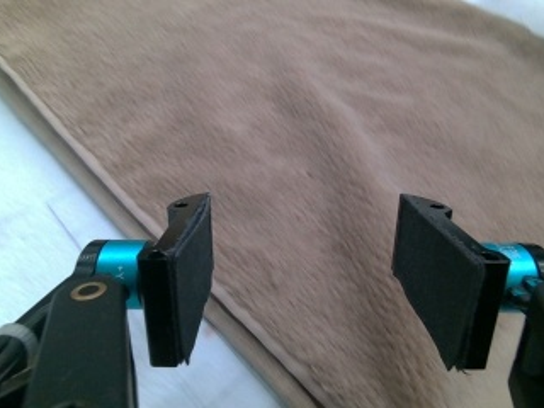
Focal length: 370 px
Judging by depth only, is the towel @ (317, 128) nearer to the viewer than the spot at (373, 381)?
nope
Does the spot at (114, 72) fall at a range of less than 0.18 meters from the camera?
nope
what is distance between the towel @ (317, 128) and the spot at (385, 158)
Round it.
Around 0.04 meters, point to point.
